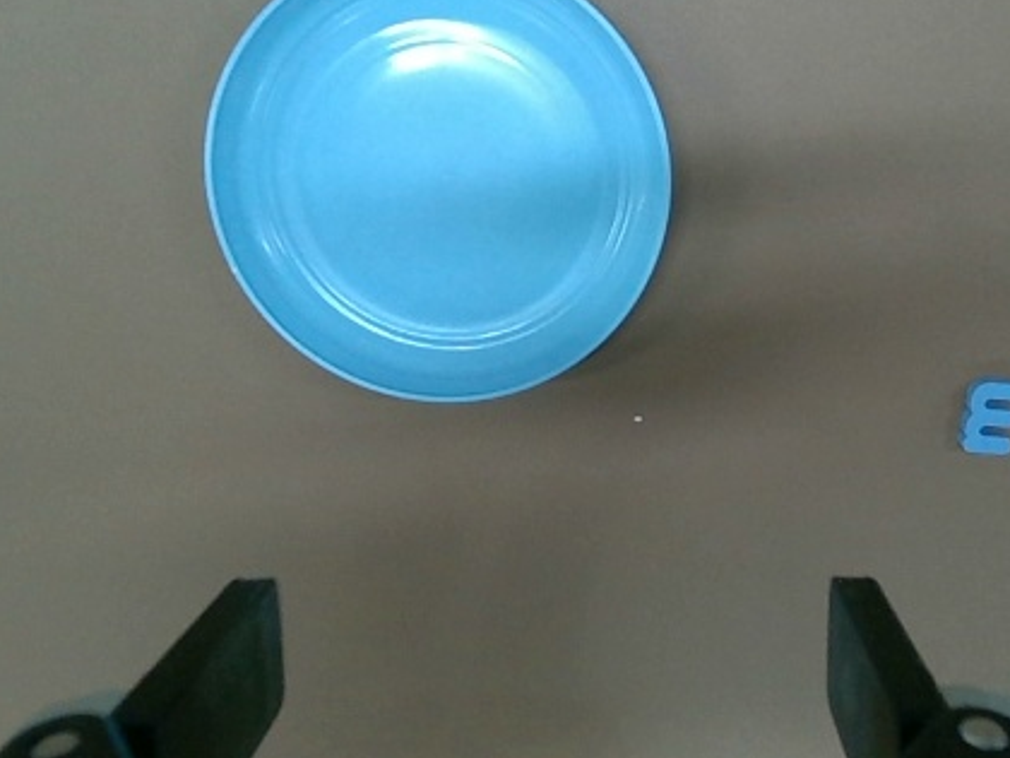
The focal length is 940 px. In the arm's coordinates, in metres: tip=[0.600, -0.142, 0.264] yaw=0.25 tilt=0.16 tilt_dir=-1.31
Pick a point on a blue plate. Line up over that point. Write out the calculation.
Blue plate: at (443, 169)
Spot straight below the gripper: (591, 242)
Gap right in the image ≈ -0.064 m
Gap up in the image ≈ 0.033 m
Image right, in the arm's axes = (cos(yaw), sin(yaw)) = (cos(0.25), sin(0.25)) = (0.969, 0.247)
Image up, in the arm's axes = (-sin(yaw), cos(yaw)) = (-0.247, 0.969)
Move = gap right × image right + gap up × image up = -0.064 × (0.969, 0.247) + 0.033 × (-0.247, 0.969) = (-0.070, 0.016) m
Target = tip + move = (0.600, -0.142) + (-0.070, 0.016) = (0.530, -0.126) m
Length of the move = √((-0.070)² + 0.016²) = 0.072 m
Lined up to begin with (within 0.02 m)? 0.072 ≥ 0.02, so no
